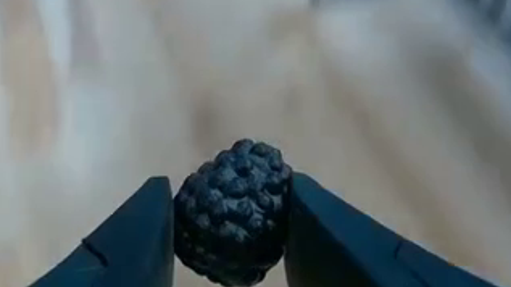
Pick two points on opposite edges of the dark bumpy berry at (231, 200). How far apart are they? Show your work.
Actual span ≈ 2.8 cm
Endpoints: (224, 286), (237, 141)
Apparent span = √((237 − 224)² + (286 − 141)²) = 146 px
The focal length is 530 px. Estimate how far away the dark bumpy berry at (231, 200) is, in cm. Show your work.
Depth = focal length × actual span ÷ apparent span = 530 × 2.8 ÷ 146 = 10.2 cm
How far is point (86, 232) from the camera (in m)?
0.350
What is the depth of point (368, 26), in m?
0.430
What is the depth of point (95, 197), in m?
0.365
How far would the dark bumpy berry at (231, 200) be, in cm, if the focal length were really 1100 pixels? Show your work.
Depth = focal length × actual span ÷ apparent span = 1100 × 2.8 ÷ 146 = 21.1 cm
